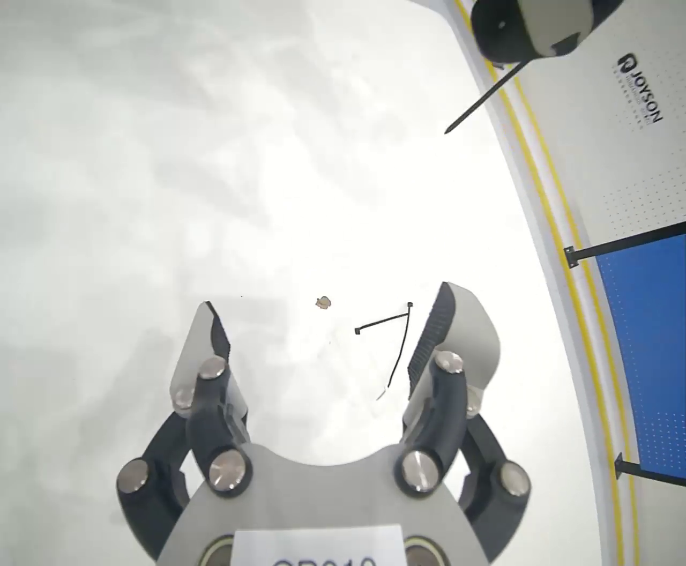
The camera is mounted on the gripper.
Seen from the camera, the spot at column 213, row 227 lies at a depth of 7.9 inches.
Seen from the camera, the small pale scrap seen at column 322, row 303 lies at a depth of 8.8 inches.
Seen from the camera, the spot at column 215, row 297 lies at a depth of 7.5 inches.
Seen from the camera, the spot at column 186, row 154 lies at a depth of 8.0 inches.
